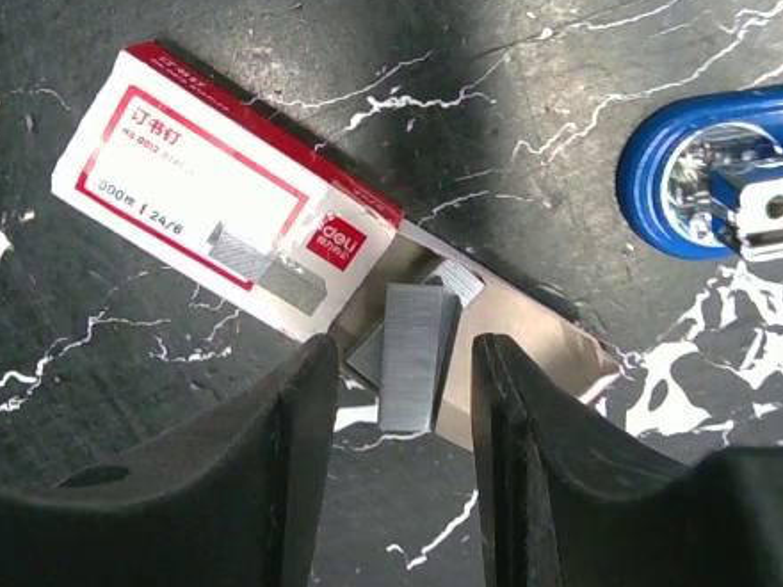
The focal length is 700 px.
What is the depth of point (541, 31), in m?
0.15
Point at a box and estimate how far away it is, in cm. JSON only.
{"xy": [169, 162], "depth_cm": 14.8}
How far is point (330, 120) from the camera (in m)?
0.16
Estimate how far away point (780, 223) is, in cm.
13.8
